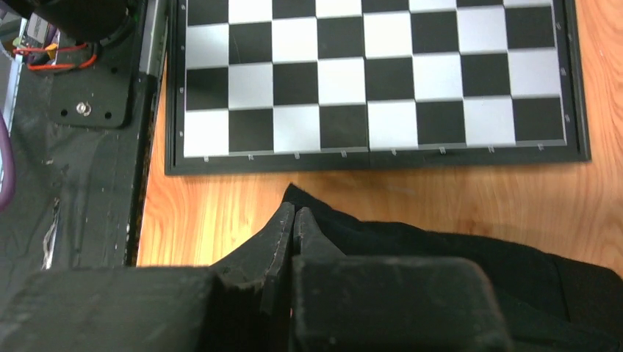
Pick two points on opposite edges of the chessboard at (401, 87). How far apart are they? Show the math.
Actual size ≈ 31.5 cm
Edges: (167, 87), (582, 87)
Apparent size = 582 - 167 = 415 px
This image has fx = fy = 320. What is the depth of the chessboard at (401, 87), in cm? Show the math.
Depth = focal length × actual size / apparent size = 320 × 31.5 / 415 = 24.3 cm
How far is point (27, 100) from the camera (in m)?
0.278
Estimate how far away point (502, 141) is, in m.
0.230
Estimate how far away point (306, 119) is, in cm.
24.1
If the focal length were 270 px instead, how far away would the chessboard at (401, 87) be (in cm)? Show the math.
Depth = focal length × actual size / apparent size = 270 × 31.5 / 415 = 20.5 cm
